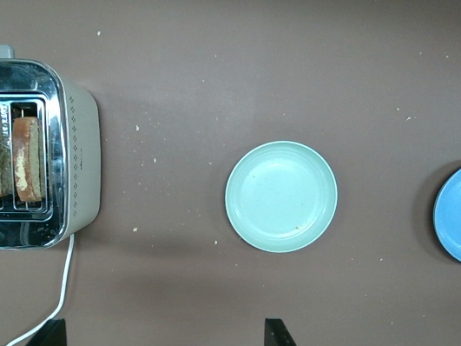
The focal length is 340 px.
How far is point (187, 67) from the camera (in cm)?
59.1
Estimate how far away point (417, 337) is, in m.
0.642
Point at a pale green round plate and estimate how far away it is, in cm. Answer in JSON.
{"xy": [282, 186], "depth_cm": 60.8}
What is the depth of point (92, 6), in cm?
58.2
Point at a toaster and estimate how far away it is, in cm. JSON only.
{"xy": [9, 86], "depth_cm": 42.2}
